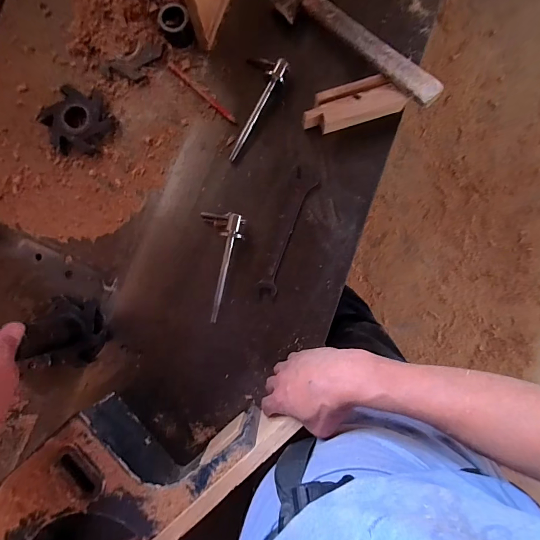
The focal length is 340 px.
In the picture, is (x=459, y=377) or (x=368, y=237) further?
(x=368, y=237)

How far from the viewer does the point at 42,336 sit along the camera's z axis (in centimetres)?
45.0

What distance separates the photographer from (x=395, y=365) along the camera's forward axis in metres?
0.35

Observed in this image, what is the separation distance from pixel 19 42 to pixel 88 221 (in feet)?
1.06

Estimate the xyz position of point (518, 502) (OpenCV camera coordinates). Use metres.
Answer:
(0.227, 0.212, 0.310)

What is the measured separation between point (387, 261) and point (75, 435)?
1175 mm

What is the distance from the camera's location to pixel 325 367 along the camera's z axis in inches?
14.97

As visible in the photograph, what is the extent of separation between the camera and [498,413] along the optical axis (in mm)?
295

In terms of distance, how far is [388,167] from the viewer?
129.0cm

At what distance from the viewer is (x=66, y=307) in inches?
20.85

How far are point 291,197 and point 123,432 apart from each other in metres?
0.43

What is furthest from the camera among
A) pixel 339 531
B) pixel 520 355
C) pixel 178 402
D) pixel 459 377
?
pixel 520 355

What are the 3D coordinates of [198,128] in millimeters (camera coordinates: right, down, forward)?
(-117, -230, 554)

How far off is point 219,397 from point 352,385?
0.26 m

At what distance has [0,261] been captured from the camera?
1.840ft

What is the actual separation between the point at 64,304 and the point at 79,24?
461mm

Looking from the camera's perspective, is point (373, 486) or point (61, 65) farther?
point (61, 65)

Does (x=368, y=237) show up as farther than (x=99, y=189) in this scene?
Yes

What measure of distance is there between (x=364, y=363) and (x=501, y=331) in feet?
4.01

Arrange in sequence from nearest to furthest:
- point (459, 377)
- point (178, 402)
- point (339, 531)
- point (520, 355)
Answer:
point (339, 531), point (459, 377), point (178, 402), point (520, 355)

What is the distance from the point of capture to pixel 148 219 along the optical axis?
0.55 metres

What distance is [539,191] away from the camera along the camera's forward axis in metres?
1.31

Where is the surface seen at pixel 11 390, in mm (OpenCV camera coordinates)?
(-261, 121, 343)
